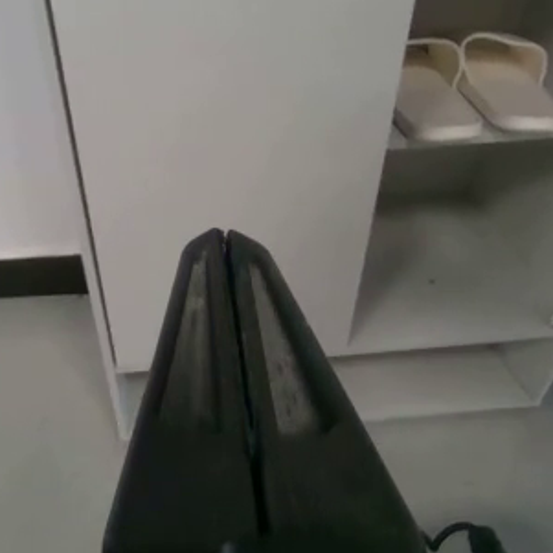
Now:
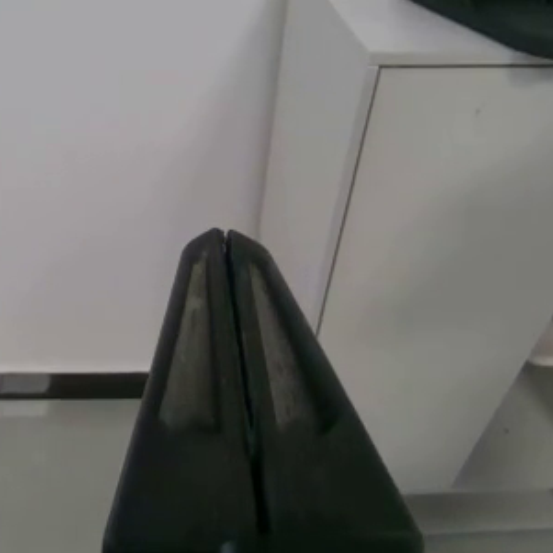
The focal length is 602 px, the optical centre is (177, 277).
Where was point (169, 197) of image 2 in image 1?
out of view
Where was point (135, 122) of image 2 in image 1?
out of view
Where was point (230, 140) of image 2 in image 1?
out of view
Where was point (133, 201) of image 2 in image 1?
out of view
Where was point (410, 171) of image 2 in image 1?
out of view
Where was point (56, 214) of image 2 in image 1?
out of view
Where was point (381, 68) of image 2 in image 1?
out of view
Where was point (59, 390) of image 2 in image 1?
out of view
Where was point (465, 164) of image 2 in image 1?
out of view
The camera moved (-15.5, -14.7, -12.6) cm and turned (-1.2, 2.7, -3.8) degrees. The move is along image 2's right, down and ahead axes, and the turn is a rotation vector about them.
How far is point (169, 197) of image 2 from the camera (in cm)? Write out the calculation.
Match in image 1: out of view, so can't triangulate
Depth ≈ 54.1 cm
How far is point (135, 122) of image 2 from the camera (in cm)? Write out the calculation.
Match in image 1: out of view, so can't triangulate
Depth ≈ 49.2 cm
